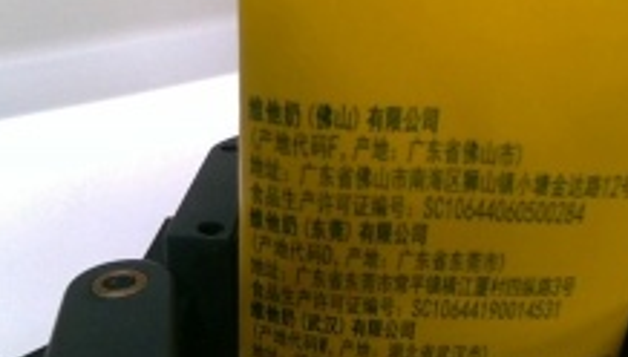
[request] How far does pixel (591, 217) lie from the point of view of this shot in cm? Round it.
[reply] 6 centimetres
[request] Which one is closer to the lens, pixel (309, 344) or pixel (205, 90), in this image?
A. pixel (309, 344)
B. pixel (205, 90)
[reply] A
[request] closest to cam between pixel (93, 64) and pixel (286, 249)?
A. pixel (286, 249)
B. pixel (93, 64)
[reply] A
